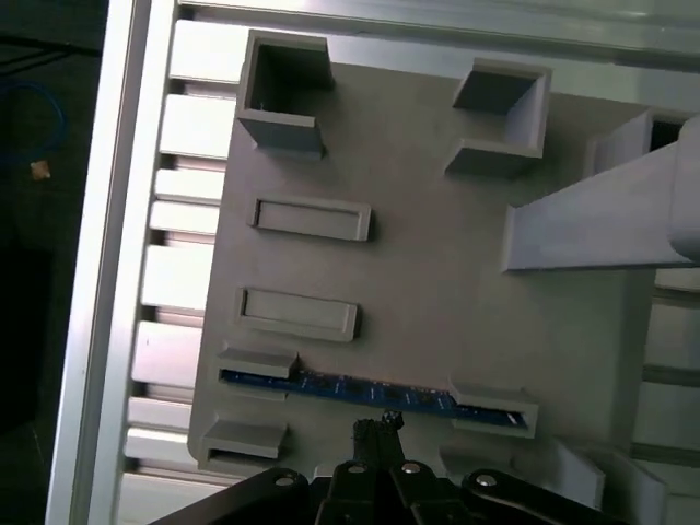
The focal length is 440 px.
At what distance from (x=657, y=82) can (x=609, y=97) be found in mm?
26

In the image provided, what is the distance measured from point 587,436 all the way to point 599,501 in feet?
0.143

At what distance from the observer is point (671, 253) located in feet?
0.314

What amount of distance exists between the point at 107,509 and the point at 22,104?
4.089 feet

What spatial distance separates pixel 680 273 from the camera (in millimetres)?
218

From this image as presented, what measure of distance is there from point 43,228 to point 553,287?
4.061ft

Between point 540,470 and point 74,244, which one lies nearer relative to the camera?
point 540,470

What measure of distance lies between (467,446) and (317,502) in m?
0.128

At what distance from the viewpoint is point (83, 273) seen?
22.5 cm

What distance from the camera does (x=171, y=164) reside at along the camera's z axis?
0.228 metres

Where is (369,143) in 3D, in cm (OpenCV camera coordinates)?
(1.0, -6.2, 21.5)

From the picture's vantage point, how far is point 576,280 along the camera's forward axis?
0.694 feet

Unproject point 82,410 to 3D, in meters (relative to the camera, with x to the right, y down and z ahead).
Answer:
(-0.139, 0.074, 0.224)

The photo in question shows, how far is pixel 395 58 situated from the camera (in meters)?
0.220

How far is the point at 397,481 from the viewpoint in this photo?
106mm

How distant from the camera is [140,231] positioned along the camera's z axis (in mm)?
225

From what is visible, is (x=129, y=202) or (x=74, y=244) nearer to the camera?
(x=129, y=202)

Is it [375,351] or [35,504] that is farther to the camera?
[35,504]

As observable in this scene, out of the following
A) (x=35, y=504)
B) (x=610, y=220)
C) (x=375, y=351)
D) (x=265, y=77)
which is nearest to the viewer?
(x=610, y=220)

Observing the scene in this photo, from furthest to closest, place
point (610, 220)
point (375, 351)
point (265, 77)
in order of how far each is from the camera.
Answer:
1. point (375, 351)
2. point (265, 77)
3. point (610, 220)

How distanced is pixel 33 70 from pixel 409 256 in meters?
1.314

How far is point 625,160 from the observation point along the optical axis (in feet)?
0.598

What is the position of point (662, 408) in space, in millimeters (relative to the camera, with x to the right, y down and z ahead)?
(159, 71, 217)
